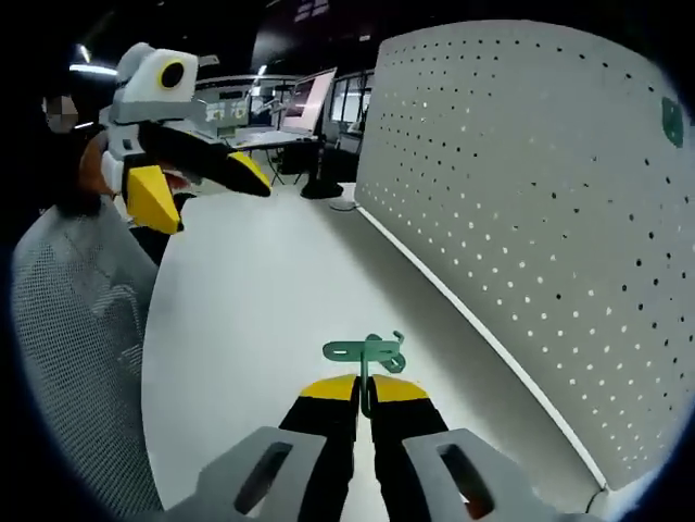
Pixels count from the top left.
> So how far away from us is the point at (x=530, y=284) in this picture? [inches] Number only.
7.2
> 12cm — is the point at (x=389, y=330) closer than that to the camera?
nope
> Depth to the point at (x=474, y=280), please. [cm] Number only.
24.9
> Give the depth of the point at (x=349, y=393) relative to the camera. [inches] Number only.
3.2
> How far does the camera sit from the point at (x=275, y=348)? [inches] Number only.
7.5
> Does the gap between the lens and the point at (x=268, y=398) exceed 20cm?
nope
